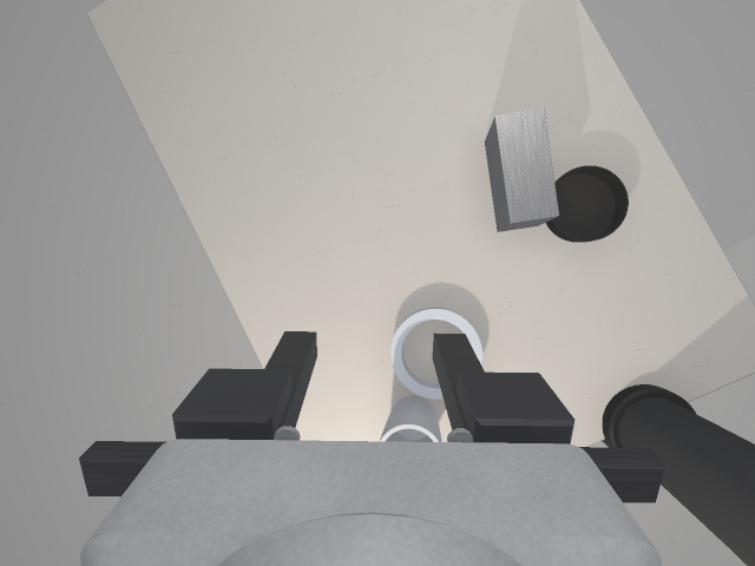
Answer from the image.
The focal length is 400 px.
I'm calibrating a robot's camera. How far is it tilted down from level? about 83 deg
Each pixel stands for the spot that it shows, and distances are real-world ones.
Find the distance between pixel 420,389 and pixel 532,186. about 24.0 cm
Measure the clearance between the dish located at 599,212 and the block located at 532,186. about 0.5 cm
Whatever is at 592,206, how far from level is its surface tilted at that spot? about 0 deg
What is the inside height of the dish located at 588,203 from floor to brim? about 2.4 cm
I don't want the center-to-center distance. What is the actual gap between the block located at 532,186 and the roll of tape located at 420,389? about 10.2 cm
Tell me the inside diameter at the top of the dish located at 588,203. about 7.6 cm
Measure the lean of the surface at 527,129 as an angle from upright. about 90 deg
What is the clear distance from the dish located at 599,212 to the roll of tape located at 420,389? about 13.5 cm
